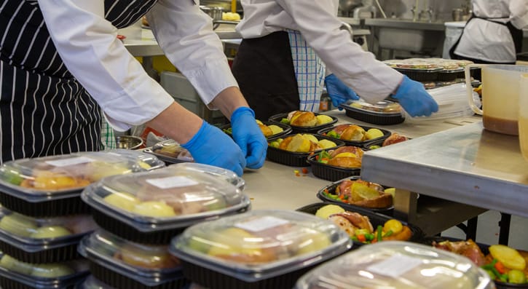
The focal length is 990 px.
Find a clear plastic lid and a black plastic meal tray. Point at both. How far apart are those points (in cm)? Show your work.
Clear plastic lid: at (261, 244), depth: about 130.3 cm
Black plastic meal tray: at (137, 233), depth: about 136.0 cm
Difference across the image: about 17.1 cm
Depth difference = 136.0 - 130.3 = 5.7 cm
Total distance = sqrt(difference across the image^2 + depth difference^2) = sqrt(17.1^2 + 5.7^2) = 18.0 cm
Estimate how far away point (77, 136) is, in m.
2.222
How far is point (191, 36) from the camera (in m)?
2.293
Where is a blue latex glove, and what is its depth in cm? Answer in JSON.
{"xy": [215, 149], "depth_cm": 190.3}
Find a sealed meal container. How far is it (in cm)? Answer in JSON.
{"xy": [162, 202], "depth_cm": 137.7}
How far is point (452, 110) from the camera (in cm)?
267.5
